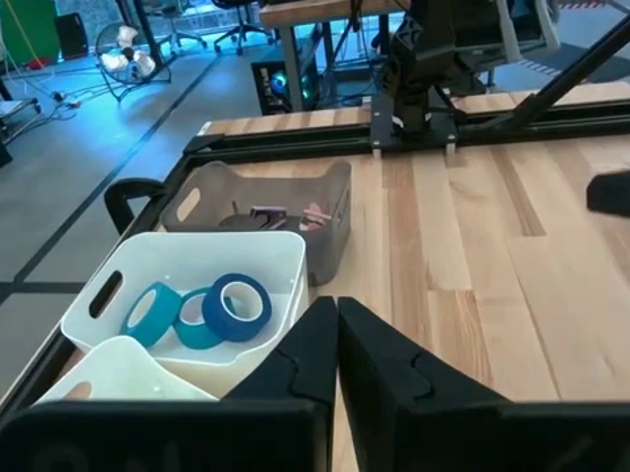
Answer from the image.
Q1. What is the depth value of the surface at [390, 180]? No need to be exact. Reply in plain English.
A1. Around 2 feet.

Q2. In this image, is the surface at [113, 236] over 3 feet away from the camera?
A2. Yes

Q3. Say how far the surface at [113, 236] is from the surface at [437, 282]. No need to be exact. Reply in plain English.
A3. Estimated: 7 feet.

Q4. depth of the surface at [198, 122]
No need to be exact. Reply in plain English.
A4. Somewhere near 10 feet.

